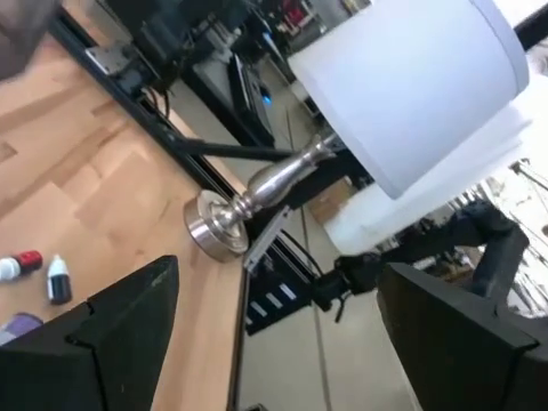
Prompt: i need the depth for the spot at pixel 79,106
Tell me briefly.
Response: 52.9 centimetres from the camera.

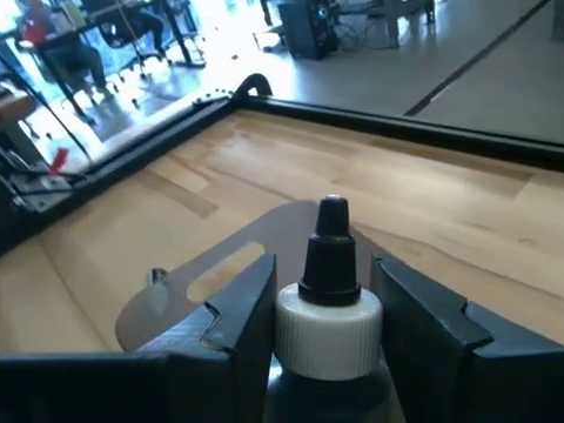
Prompt: i need the depth for the spot at pixel 470,342
Tell me briefly.
Response: 6.0 centimetres from the camera.

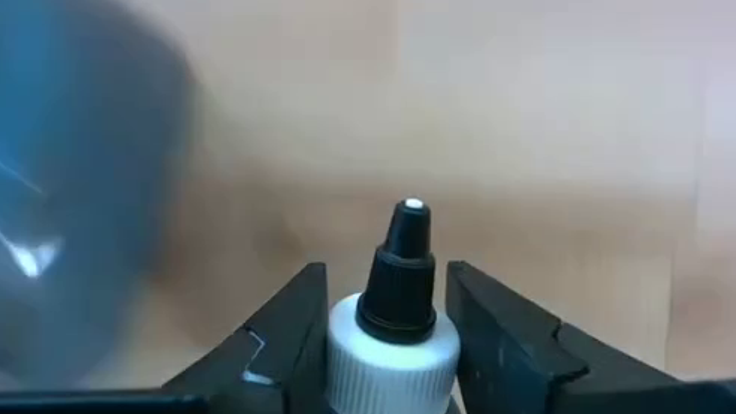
Prompt: i need the depth for the spot at pixel 193,351
Tell me briefly.
Response: 15.6 centimetres from the camera.

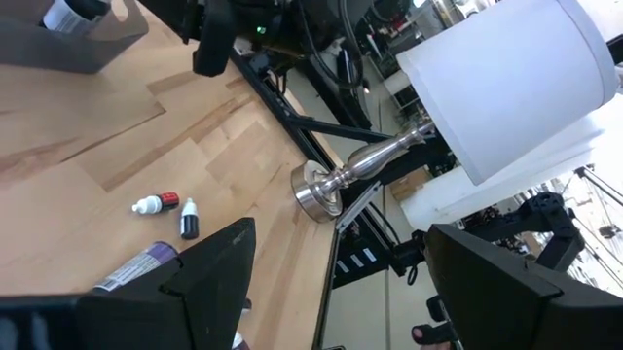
Prompt: i need the depth for the spot at pixel 508,332
Tell me briefly.
Response: 7.0 centimetres from the camera.

